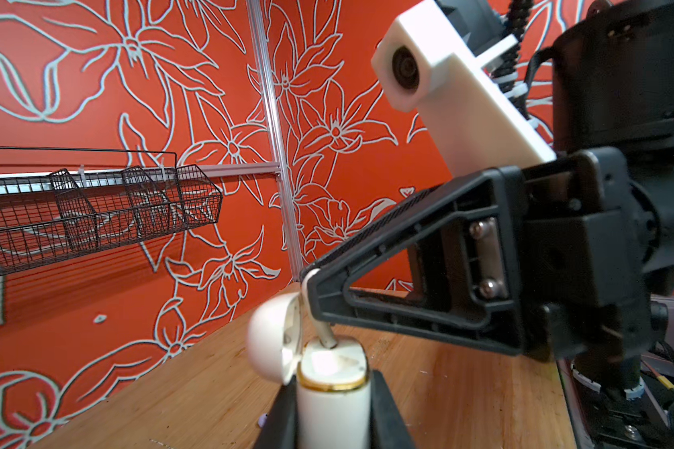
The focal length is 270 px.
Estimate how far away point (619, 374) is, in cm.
34.1
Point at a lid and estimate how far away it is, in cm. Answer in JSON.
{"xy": [274, 332], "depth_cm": 7.6}
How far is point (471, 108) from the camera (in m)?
0.120
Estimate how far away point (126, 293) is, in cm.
57.9
